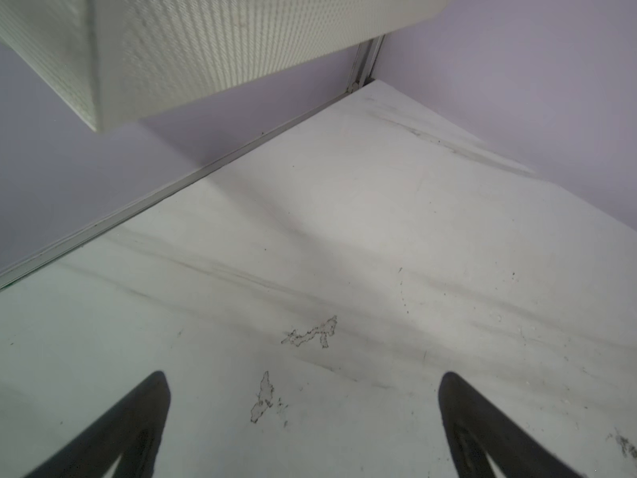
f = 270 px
Prompt: How far off is the point at x=389, y=297 from whoever took this picture?
Options: 1.831 m | 0.931 m | 0.241 m | 0.474 m
Response: 0.241 m

Prompt: Distance of the point at x=624, y=263 from the lens?
Options: 0.655 m | 0.344 m
Response: 0.344 m

Prompt: Quick one: depth of the point at x=8, y=341?
Options: 0.160 m | 0.244 m
Response: 0.160 m

Prompt: Please verify whether the lens is less than 0.08 m from the point at x=184, y=409.
Options: Yes | No
Response: No

Prompt: camera to the point at x=587, y=153 distance pls
Options: 0.395 m | 0.228 m
Response: 0.395 m

